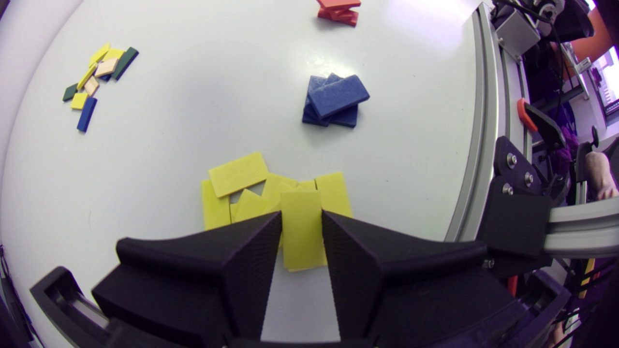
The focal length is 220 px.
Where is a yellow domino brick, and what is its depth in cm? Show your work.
Pixel: (243, 172)
Endpoints: (233, 160), (244, 188)
Size in pixels = √((244 - 233)² + (188 - 160)²) = 30 px
Real size ≈ 2.2 cm
Depth = focal length × real size / size in pixels = 220 × 2.2 / 30 = 16.1 cm
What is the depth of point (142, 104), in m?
0.17
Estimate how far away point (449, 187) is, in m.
0.17
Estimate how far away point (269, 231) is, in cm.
10.0
